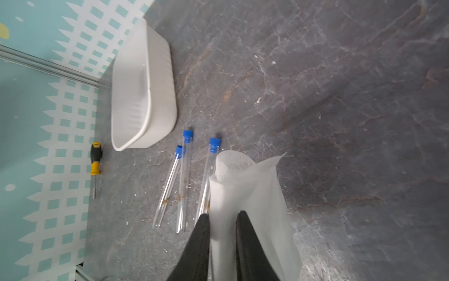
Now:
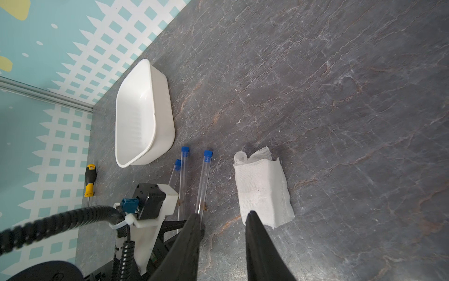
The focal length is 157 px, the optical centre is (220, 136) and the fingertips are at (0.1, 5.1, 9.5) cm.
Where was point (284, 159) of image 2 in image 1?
[325, 161]
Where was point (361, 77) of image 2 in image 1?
out of view
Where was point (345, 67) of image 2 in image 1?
out of view
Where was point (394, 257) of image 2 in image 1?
out of view
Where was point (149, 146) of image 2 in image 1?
[144, 129]
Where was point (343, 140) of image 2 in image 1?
[441, 139]
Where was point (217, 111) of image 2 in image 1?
[228, 86]
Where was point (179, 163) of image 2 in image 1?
[180, 150]
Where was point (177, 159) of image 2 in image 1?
[179, 145]
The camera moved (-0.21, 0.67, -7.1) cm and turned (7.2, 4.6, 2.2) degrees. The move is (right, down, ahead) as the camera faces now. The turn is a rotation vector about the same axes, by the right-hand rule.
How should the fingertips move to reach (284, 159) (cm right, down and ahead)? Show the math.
Match in image 1: (325, 161)
Lens distortion: small
With the camera's turn undone = (325, 161) rotated by (-7.2, -4.6, -2.2) degrees = (311, 176)
Shift in x = 311 - 284 = 27 px
Pixels from centre = 311 - 220 = 91 px
Depth = (focal length * move right - pixels from centre * move ahead) / shift = (157 * (-0.21) - 91 * (-7.1)) / 27 = (-32.97 - (-646.1)) / 27 = 613.13 / 27 = 22.7 cm
Right of the camera = (x - centre x) * depth / focal length = (284 - 220) * 22.7 / 157 = 9.3 cm
Down from the camera = (y - centre y) * depth / focal length = (159 - 136) * 22.7 / 157 = 3.3 cm
Offset = (right, down, depth) - fingertips = (9.3, 3.3, 22.7) - (0.1, 5.1, 9.5) = (9.2, -1.8, 13.2) cm
Would closing now pinch that exact spot? no
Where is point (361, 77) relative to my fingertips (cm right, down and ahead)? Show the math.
Match in image 1: out of view, so can't triangulate
Depth ≈ 19.8 cm
Right of the camera ≈ 17.8 cm
Down from the camera ≈ -6.8 cm
Offset = (right, down, depth) - fingertips = (17.8, -6.8, 19.8) - (0.1, 5.1, 9.5) = (17.7, -11.9, 10.3) cm
Would closing now pinch that exact spot? no
